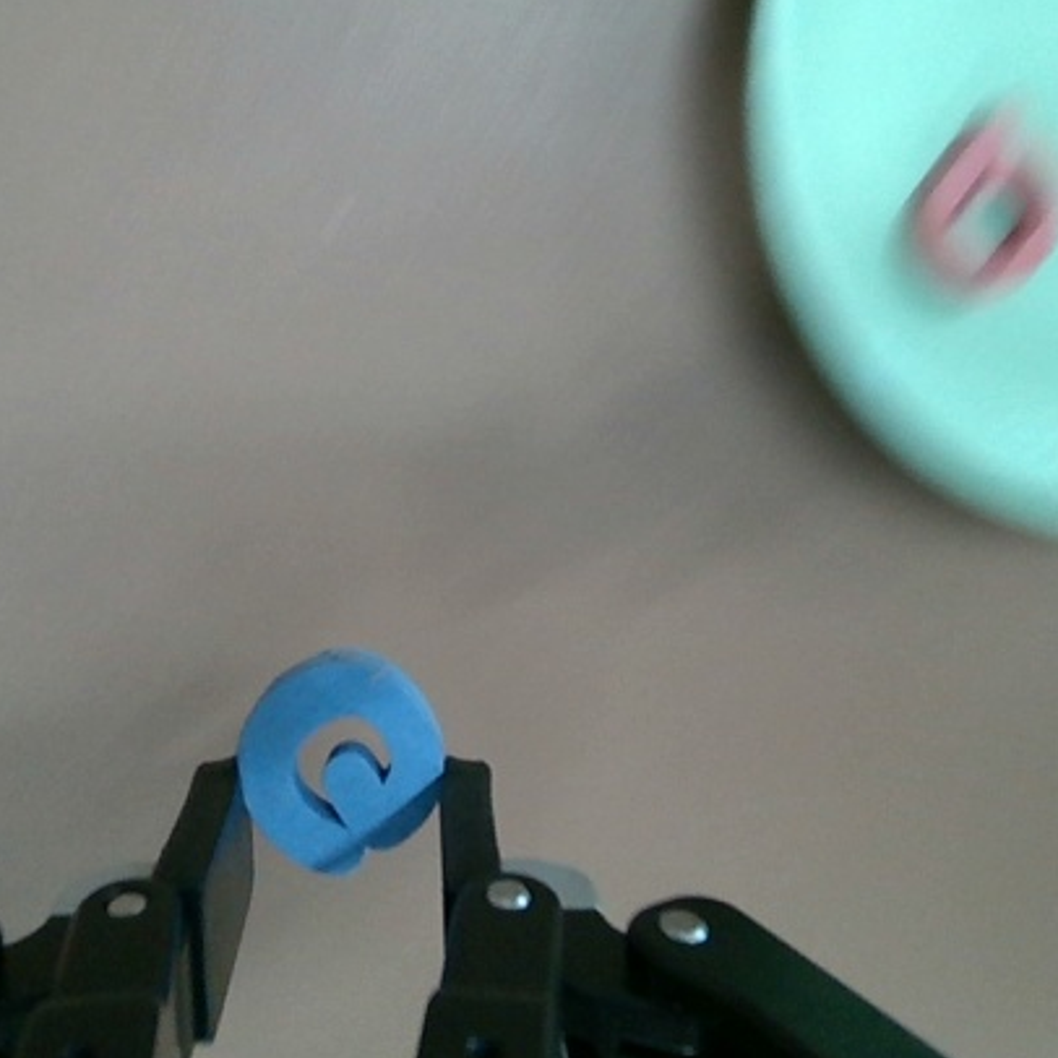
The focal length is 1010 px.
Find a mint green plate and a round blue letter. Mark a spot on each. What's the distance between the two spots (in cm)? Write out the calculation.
Mint green plate: at (871, 340), depth ≈ 21.3 cm
Round blue letter: at (345, 762), depth ≈ 14.9 cm
Offset across the image ≈ 12.8 cm
Depth offset = 21.3 - 14.9 = 6.4 cm
Total distance = √(offset across the image² + depth offset²) = √(12.8² + 6.4²) = 14.3 cm
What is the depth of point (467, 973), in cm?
9.9
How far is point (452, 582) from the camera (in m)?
0.234
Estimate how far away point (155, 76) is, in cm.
21.0
